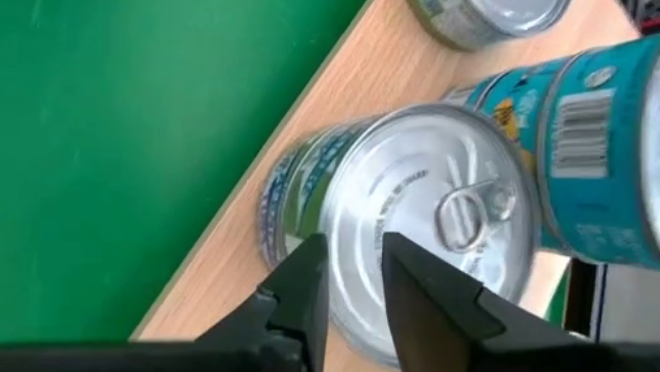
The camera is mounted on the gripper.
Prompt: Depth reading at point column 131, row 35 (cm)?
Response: 18.6 cm

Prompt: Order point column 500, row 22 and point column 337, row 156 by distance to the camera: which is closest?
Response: point column 337, row 156

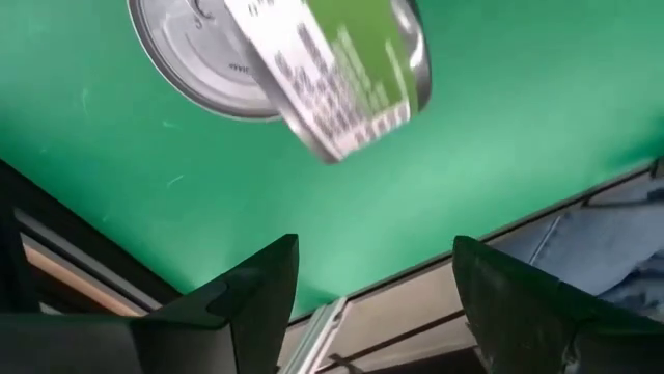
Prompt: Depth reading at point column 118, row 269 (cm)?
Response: 23.8 cm

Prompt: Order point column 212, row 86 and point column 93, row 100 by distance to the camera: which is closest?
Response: point column 212, row 86

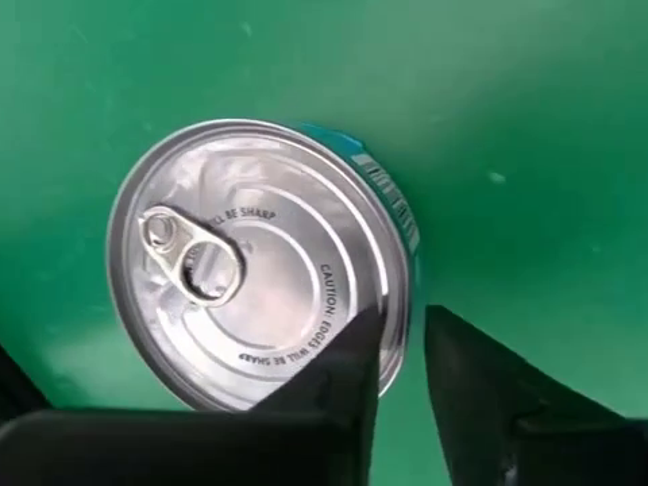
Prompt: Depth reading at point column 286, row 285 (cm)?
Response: 11.3 cm

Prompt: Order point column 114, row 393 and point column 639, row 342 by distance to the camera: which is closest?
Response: point column 639, row 342

